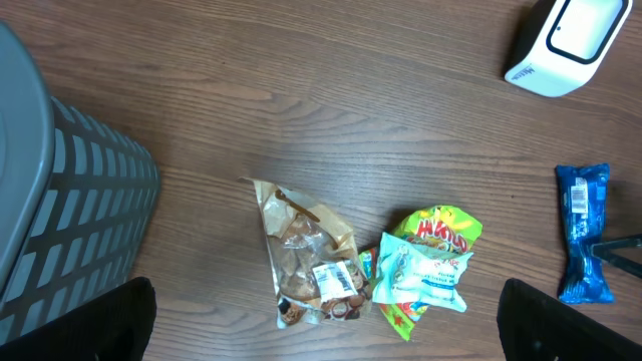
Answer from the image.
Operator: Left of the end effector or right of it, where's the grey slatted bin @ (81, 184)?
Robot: Left
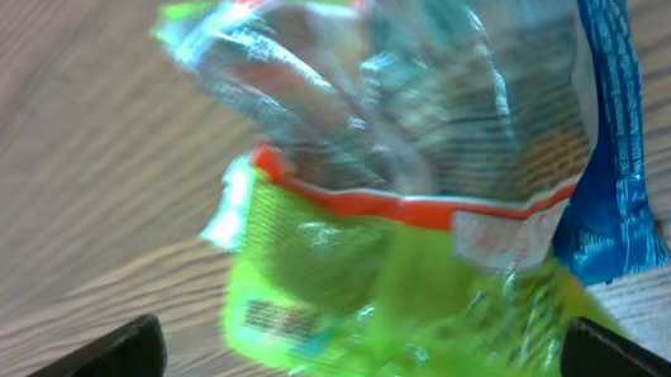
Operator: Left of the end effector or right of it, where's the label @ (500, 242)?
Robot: Right
